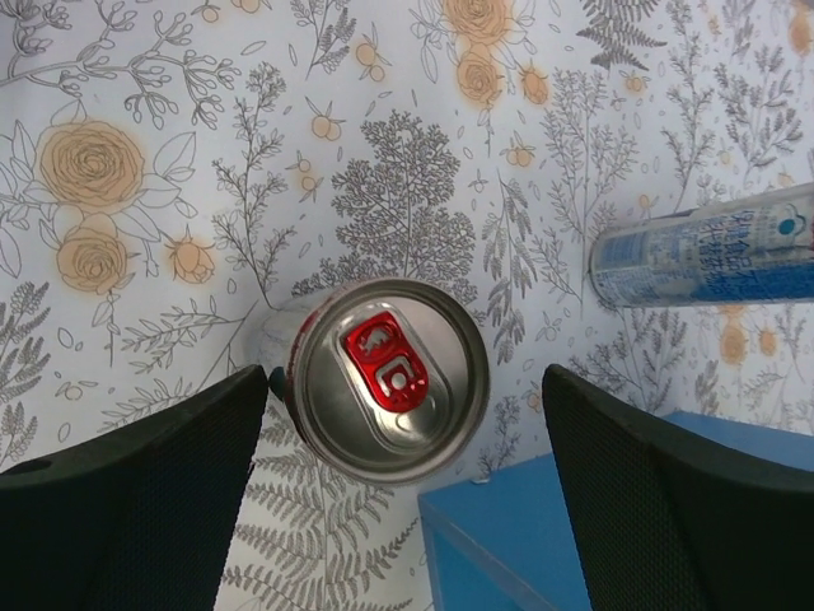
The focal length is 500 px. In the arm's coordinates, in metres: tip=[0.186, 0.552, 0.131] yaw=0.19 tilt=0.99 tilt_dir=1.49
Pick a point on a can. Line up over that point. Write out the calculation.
Can: at (386, 359)
Going straight down, the gripper lands at: (402, 375)
Gap right in the picture: about -0.014 m
Gap up in the picture: about 0.005 m
Picture right, in the arm's axes = (cos(yaw), sin(yaw)) = (cos(0.19), sin(0.19)) = (0.982, 0.189)
Picture up, in the arm's axes = (-sin(yaw), cos(yaw)) = (-0.189, 0.982)
Move = gap right * picture right + gap up * picture up = -0.014 * (0.982, 0.189) + 0.005 * (-0.189, 0.982) = (-0.015, 0.002) m
Target = tip + move = (0.186, 0.552) + (-0.015, 0.002) = (0.171, 0.554) m
Distance to move = sqrt((-0.015)^2 + 0.002^2) = 0.015 m
Already lined up (within 0.02 m)? 0.015 < 0.02, so yes
